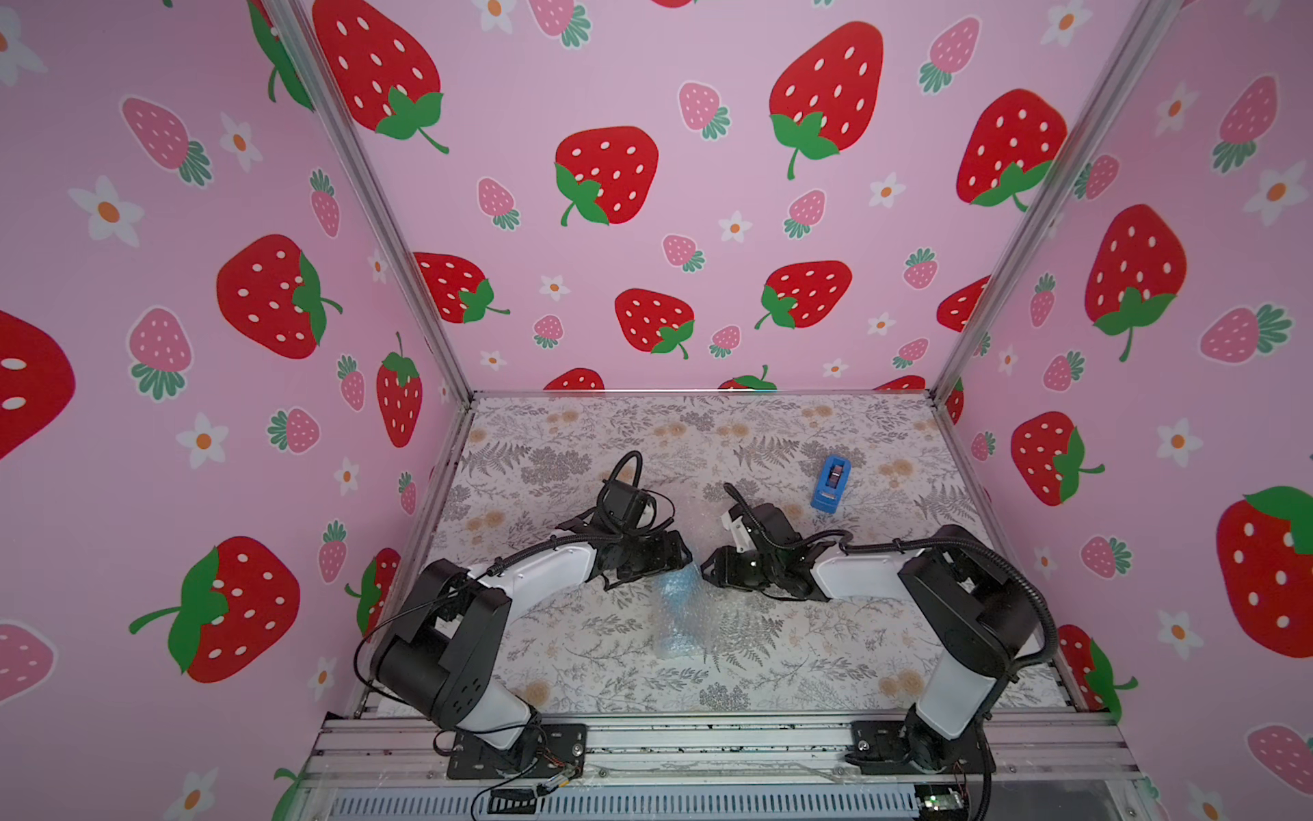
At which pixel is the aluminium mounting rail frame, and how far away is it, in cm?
(374, 754), 76.3 cm
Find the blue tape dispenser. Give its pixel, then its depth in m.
(832, 483), 1.028 m
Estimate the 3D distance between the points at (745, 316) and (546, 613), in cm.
73.6
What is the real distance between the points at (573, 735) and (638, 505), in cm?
36.8
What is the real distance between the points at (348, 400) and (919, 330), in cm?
116.3
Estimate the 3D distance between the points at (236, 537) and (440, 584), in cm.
35.9
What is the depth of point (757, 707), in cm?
79.7
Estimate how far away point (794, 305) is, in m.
1.09
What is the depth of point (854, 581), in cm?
62.4
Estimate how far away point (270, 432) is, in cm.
67.9
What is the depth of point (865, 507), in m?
1.04
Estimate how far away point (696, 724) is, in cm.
78.6
